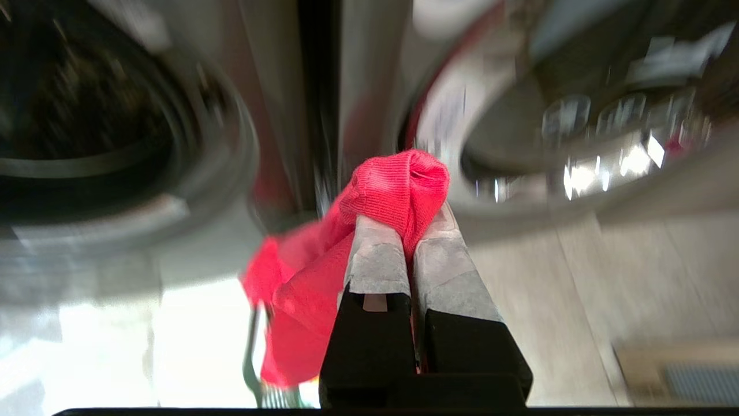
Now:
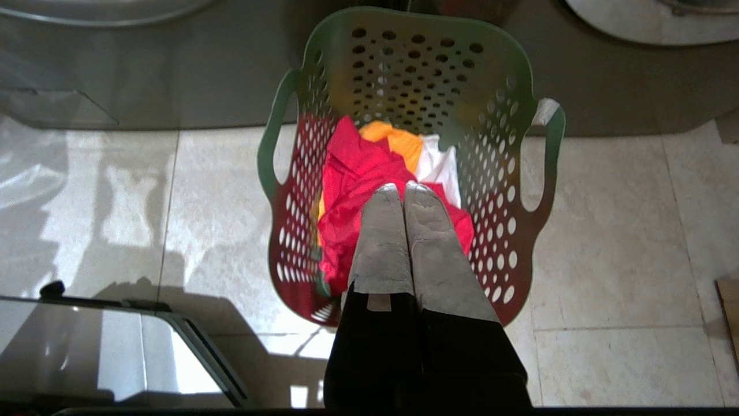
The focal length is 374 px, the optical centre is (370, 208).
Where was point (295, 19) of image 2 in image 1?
[254, 219]
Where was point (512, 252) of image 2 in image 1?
hidden
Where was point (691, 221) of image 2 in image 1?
[587, 298]
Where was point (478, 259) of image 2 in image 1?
hidden
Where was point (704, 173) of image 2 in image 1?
[592, 255]
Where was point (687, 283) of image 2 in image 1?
[592, 351]
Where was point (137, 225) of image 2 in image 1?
[130, 378]
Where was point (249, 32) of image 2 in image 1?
[218, 231]
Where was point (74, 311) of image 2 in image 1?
out of view
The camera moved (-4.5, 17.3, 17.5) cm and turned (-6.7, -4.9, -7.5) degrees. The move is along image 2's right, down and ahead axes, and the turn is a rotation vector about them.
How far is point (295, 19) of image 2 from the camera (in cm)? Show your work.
Same point in image 1: (254, 219)
Lens distortion: small
Corrected for the turn = (254, 219) rotated by (6.7, 4.9, 7.5) degrees = (290, 163)
Disparity in y = 163 - 19 = 144 px
Pixels from centre = 163 - 208 = -45 px
Depth = (focal length * move down - pixels from centre * move ahead) / disparity = (374 * 17.3 - (-45) * 17.5) / 144 = (6470.2 - (-787.5)) / 144 = 7257.7 / 144 = 50.4 cm
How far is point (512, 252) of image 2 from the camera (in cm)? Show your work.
Same point in image 1: hidden, so can't triangulate
Depth by eye: about 43.6 cm
